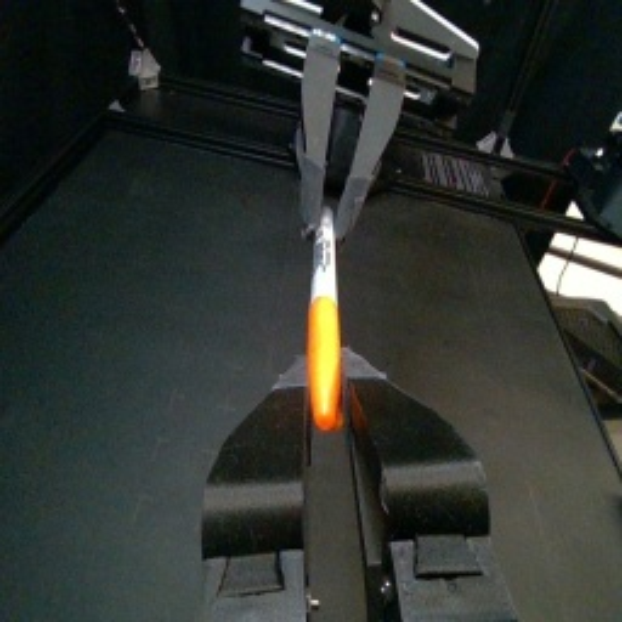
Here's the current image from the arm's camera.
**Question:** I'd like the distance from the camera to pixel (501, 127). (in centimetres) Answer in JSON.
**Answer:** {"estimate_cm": 80.6}

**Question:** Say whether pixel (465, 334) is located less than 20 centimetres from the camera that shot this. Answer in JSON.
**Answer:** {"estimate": false}

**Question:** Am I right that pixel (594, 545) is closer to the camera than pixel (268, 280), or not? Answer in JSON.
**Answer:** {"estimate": true}

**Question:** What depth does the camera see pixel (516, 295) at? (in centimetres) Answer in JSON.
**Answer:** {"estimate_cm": 57.8}

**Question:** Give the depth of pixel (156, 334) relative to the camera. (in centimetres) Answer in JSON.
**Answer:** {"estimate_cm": 43.1}

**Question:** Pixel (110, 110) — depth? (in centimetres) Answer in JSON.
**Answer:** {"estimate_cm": 68.5}

